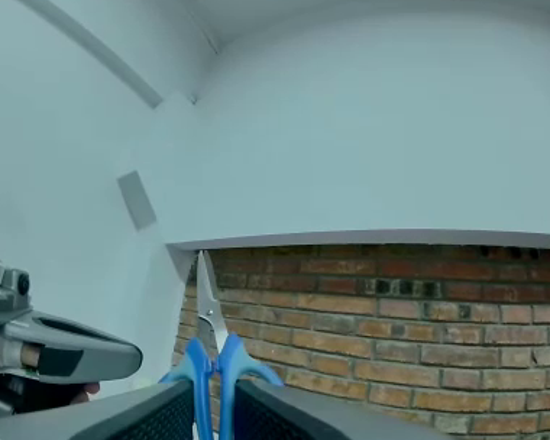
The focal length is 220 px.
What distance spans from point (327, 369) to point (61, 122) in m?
1.26

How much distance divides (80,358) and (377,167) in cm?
72.7

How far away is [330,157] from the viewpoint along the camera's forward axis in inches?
27.74

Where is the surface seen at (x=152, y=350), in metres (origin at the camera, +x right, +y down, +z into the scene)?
(-0.443, 0.479, 0.620)

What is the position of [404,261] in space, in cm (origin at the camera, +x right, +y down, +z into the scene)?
(38.6, 10.5, 62.4)

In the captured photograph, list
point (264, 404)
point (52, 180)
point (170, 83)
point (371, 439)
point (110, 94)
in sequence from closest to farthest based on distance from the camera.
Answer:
1. point (371, 439)
2. point (264, 404)
3. point (52, 180)
4. point (110, 94)
5. point (170, 83)

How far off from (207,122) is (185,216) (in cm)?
55.1

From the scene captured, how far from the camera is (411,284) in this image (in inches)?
23.06

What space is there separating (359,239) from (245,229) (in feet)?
1.10

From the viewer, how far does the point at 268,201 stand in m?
0.70

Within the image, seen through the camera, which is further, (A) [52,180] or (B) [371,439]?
(A) [52,180]

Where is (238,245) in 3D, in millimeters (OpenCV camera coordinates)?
(-125, 85, 740)

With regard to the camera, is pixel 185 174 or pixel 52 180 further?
pixel 185 174

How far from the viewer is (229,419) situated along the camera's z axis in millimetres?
79

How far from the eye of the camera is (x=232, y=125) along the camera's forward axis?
3.190 ft

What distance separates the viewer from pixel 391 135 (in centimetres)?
67.2

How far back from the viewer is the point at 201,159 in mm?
932

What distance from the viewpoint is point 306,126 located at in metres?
0.81

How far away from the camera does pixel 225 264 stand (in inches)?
32.30

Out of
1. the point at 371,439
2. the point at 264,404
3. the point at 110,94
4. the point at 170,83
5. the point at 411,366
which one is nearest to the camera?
the point at 371,439

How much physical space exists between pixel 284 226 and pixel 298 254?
15.0cm

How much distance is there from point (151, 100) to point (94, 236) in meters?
0.78

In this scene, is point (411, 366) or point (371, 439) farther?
point (411, 366)
